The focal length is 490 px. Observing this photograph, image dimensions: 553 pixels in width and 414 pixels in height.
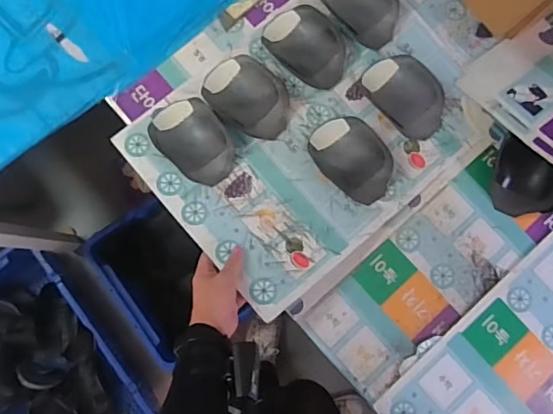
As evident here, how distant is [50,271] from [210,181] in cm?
83.8

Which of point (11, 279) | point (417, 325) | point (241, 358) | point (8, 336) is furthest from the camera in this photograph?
point (11, 279)

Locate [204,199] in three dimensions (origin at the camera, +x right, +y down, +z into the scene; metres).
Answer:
(-0.116, -0.013, 0.782)

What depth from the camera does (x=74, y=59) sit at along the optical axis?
81.1cm

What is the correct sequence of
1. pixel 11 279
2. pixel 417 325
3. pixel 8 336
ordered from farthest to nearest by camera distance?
1. pixel 11 279
2. pixel 8 336
3. pixel 417 325

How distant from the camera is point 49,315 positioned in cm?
144.0

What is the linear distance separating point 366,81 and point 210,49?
0.269 meters

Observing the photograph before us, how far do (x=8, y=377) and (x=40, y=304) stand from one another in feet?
0.708

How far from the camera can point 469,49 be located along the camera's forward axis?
85.6 centimetres

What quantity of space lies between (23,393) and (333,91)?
1388mm

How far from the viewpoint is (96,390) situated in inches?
56.62

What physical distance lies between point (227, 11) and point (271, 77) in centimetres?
15.8

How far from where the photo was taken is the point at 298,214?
785 mm

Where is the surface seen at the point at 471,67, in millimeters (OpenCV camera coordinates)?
(337, -242, 841)

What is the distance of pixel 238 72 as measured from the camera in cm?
80.6

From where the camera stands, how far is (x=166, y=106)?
0.809 meters

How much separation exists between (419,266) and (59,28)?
2.379 feet

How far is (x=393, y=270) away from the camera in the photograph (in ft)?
2.608

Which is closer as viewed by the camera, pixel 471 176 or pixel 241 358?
pixel 241 358

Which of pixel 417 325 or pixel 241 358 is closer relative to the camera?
pixel 241 358

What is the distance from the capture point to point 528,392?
787 mm

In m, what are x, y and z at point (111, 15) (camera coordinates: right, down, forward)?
(-0.280, -0.327, 0.830)

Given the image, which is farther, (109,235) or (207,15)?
(109,235)
